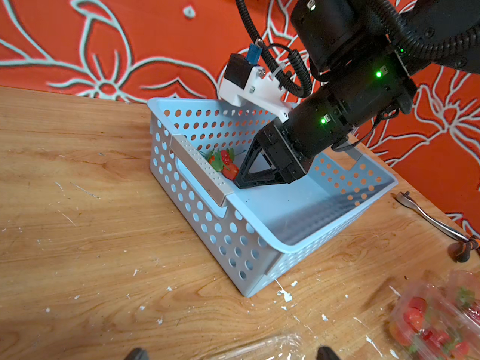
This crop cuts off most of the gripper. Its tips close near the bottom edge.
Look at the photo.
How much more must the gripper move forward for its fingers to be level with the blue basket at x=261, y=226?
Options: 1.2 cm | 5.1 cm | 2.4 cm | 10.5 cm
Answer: 10.5 cm
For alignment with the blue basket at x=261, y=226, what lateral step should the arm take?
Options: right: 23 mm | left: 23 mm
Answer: right: 23 mm
